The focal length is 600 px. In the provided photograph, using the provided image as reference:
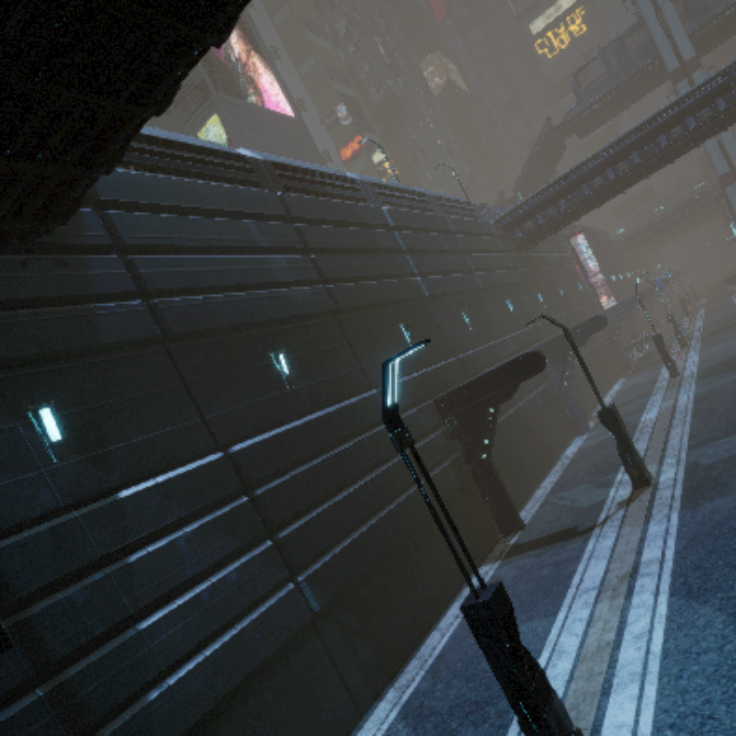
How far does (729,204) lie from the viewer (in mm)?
47984

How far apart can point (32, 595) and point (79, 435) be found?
103 inches

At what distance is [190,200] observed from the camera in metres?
14.1

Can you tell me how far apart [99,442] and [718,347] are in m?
34.3

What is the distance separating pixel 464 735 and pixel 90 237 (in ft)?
35.1

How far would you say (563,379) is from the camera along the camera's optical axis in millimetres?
28579

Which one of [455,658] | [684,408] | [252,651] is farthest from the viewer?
[684,408]

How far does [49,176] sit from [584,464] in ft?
63.9

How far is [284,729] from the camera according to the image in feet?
31.7

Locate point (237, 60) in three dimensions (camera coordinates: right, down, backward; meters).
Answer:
(-9.42, -22.44, -48.51)

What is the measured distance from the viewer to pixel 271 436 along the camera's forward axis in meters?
12.5

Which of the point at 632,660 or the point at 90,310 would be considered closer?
the point at 632,660

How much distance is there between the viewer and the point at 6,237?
32.3 ft

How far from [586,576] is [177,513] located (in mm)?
8489

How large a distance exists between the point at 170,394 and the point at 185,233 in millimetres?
3912

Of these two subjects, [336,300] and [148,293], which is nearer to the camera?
[148,293]

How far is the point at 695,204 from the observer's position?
237ft

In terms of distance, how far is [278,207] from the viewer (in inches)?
662

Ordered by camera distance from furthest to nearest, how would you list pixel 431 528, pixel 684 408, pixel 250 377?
pixel 684 408, pixel 431 528, pixel 250 377

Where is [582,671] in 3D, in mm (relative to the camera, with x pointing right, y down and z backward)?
(3427, 4846, -8760)

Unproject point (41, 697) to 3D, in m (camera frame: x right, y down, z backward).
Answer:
(-4.05, 4.12, -7.28)

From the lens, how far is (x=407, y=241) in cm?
2263

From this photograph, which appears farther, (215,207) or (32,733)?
(215,207)
